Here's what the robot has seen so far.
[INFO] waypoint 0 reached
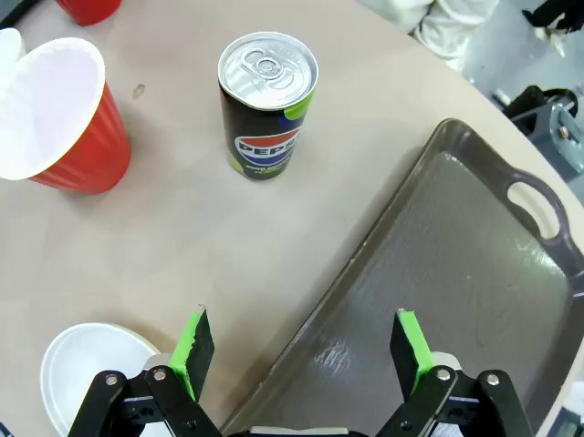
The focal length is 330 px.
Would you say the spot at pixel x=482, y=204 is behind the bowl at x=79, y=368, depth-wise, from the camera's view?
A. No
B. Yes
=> B
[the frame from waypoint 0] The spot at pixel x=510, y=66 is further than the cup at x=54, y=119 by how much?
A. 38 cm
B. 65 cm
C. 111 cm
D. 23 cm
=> C
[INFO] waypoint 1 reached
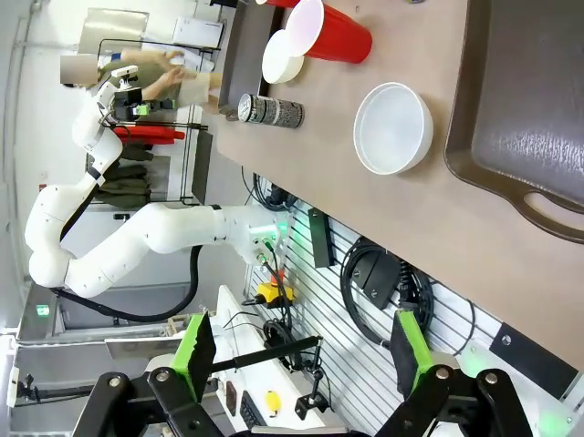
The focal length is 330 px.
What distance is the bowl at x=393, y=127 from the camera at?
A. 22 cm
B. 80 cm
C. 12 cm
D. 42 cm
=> D
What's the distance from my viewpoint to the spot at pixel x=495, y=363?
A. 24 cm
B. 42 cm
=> B
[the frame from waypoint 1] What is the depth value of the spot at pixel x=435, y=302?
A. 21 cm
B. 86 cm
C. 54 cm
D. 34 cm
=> C
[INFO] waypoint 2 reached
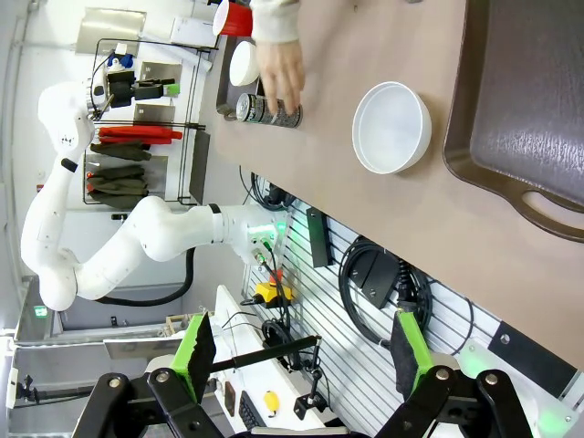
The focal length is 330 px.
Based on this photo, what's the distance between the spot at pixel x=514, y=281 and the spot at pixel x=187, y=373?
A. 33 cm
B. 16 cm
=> A
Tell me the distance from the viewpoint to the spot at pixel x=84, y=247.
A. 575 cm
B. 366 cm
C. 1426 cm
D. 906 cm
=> B
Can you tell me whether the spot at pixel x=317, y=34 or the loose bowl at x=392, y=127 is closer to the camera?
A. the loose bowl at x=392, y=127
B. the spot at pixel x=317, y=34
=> A
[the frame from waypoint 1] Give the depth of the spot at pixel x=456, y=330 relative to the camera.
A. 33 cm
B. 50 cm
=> B
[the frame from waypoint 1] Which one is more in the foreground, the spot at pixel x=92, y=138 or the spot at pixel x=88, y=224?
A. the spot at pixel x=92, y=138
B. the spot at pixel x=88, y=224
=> A
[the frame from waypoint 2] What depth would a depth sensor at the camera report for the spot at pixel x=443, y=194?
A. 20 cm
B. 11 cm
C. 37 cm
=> C
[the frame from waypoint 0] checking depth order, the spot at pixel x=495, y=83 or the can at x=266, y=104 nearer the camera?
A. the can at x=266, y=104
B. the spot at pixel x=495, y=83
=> A
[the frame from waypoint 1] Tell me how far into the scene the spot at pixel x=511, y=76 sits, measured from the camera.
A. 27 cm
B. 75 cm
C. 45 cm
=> A
